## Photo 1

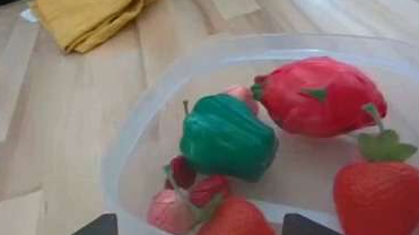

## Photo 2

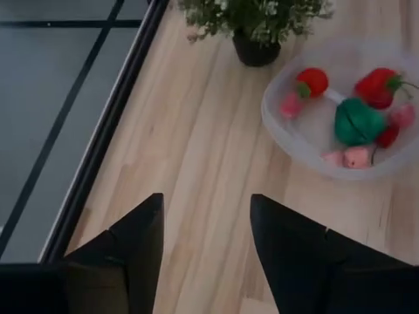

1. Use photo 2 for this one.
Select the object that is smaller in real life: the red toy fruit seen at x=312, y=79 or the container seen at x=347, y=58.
the red toy fruit
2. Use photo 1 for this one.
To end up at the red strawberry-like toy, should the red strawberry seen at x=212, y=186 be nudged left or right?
right
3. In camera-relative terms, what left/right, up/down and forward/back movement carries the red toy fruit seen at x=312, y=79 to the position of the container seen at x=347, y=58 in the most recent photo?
2.6 inches right / 1.6 inches up / 1.4 inches forward
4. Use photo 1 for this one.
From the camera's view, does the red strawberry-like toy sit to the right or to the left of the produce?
right
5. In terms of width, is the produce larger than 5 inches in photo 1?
no
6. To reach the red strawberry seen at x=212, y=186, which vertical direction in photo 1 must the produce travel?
down
